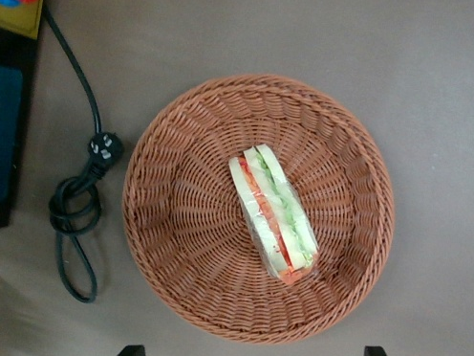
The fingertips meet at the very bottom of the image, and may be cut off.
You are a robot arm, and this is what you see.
Q1. What planar move lines the claw up with the sandwich, no forward motion (inches)? Count right and up as positive.
A1. [0.1, 1.5]

Q2. how far away is the sandwich from the camera in this shot
(Unit: inches)
A2. 13.9

Q3. Do you know how far the fingertips are from the basket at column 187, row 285 (inches)?
A3. 12.0

